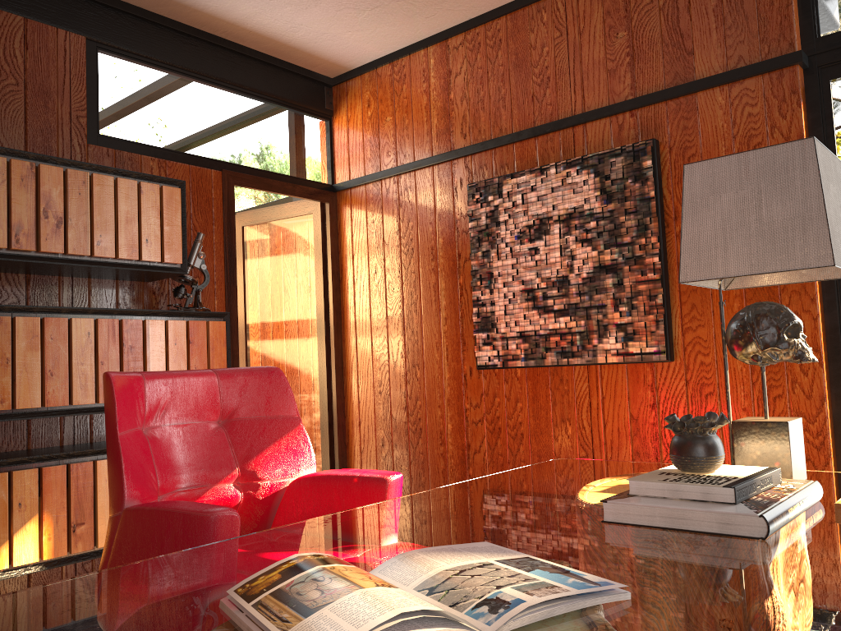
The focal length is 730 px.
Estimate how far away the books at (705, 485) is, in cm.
138.0
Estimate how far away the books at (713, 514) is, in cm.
136.4
